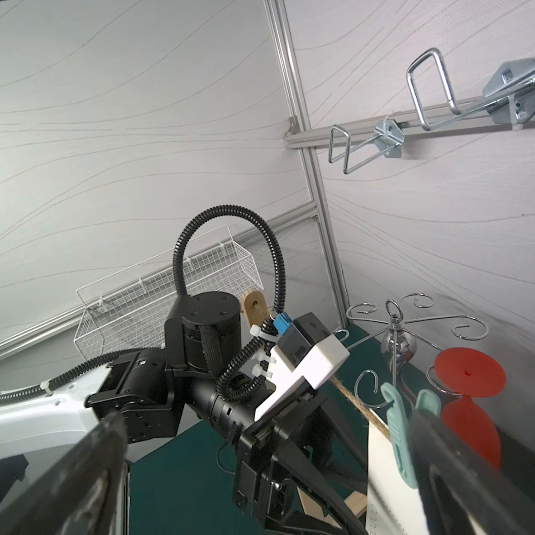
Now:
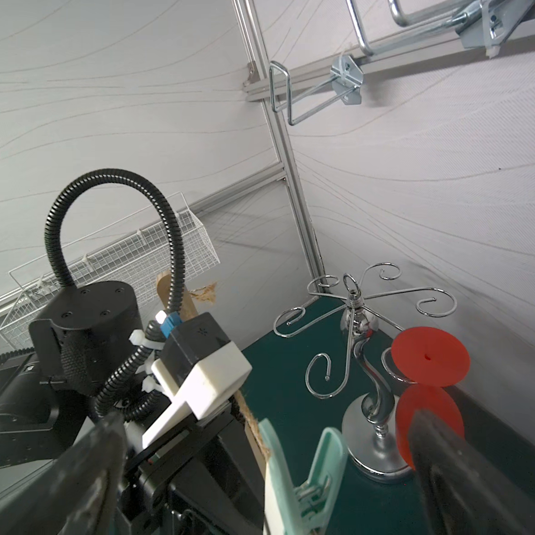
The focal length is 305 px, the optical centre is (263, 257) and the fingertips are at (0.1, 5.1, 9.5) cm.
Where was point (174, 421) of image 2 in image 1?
[289, 393]
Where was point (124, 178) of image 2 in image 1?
[240, 212]
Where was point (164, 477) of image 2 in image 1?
[282, 445]
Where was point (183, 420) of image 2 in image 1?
[295, 392]
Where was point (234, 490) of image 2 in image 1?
[326, 458]
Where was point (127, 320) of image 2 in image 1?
[236, 321]
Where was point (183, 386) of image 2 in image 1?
[301, 364]
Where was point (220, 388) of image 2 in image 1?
[333, 363]
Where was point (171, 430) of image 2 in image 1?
[285, 400]
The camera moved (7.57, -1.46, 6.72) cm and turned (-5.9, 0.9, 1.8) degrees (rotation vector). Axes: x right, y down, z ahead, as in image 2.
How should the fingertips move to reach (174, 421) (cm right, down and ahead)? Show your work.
Same point in image 1: (289, 393)
Lens distortion: small
With the camera's turn undone = (289, 393) rotated by (5.9, -0.9, -1.8) degrees = (287, 356)
Shift in x = 287 − 174 = 113 px
Pixels from centre = 287 − 263 = 24 px
Depth = (focal length × move right − pixels from centre × move ahead) ÷ shift = (305 × 7.57 − 24 × 6.72) ÷ 113 = (2308.85 − 161.28) ÷ 113 = 2147.57 ÷ 113 = 19.0 cm
Right of the camera ≈ -5.6 cm
Down from the camera ≈ 9.6 cm
From the fingertips = (right, down, depth) − fingertips = (-5.6, 9.6, 19.0) − (0.1, 5.1, 9.5) = (-5.7, 4.5, 9.5) cm
Would the fingertips close on that exact spot? no
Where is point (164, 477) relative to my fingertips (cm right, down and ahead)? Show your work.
Same point in image 1: (282, 445)
Lens distortion: small
With the camera's turn undone = (282, 445) rotated by (5.9, -0.9, -1.8) degrees = (281, 403)
Shift in x = 281 − 164 = 117 px
Pixels from centre = 281 − 263 = 18 px
Depth = (focal length × move right − pixels from centre × move ahead) ÷ shift = (305 × 7.57 − 18 × 6.72) ÷ 117 = (2308.85 − 120.96) ÷ 117 = 2187.89 ÷ 117 = 18.7 cm
Right of the camera ≈ -6.1 cm
Down from the camera ≈ 12.6 cm
From the fingertips = (right, down, depth) − fingertips = (-6.1, 12.6, 18.7) − (0.1, 5.1, 9.5) = (-6.2, 7.5, 9.2) cm
Would the fingertips close on that exact spot? no
